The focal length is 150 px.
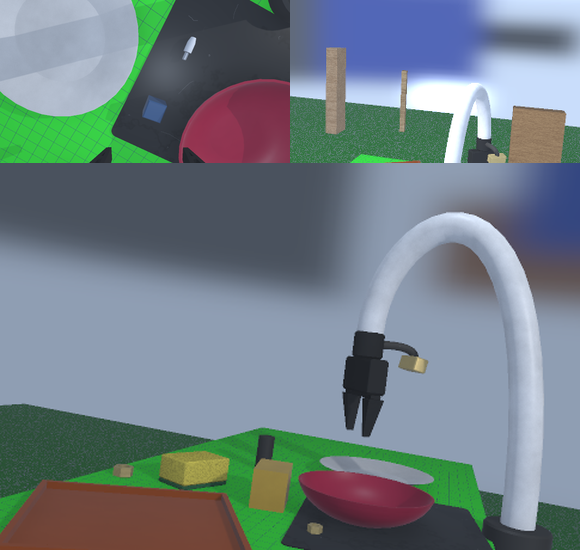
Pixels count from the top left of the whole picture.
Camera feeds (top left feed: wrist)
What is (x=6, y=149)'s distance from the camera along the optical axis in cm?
23.7

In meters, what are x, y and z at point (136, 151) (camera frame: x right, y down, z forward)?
(-0.014, 0.111, 0.234)

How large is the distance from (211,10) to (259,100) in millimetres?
140

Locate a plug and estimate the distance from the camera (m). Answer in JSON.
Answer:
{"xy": [188, 47], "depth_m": 0.193}

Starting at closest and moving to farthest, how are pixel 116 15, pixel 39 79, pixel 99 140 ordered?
pixel 116 15
pixel 39 79
pixel 99 140

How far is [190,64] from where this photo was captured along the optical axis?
0.207 meters

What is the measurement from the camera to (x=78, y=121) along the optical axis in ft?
0.743

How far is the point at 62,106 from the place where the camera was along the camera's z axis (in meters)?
0.206

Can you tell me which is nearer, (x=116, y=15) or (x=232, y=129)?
(x=116, y=15)

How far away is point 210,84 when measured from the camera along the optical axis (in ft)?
0.694

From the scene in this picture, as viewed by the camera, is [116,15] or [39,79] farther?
[39,79]

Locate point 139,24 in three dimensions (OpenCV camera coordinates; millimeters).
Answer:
(-8, -77, 200)

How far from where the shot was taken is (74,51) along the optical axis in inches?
8.02

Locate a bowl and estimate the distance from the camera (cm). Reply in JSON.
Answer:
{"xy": [242, 124], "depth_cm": 21.7}

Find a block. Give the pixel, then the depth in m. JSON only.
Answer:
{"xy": [154, 109], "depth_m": 0.193}

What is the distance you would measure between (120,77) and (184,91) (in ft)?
0.306

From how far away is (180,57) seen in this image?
20.5cm

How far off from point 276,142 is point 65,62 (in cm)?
32.6

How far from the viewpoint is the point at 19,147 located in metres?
0.236

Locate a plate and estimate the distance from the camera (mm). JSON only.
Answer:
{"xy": [65, 53], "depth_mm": 204}

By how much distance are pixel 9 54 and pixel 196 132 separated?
11.07 inches
